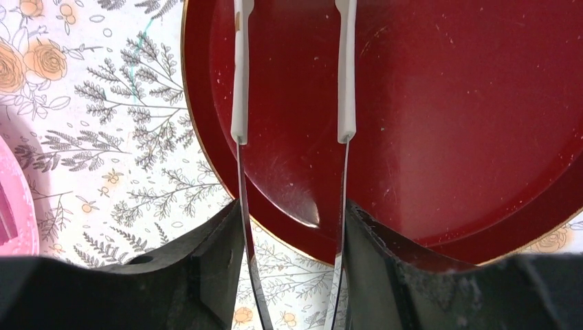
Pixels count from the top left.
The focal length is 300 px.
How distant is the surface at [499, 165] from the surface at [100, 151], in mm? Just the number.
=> 315
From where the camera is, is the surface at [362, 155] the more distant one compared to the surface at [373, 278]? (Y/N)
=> Y
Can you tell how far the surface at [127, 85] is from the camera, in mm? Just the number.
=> 226
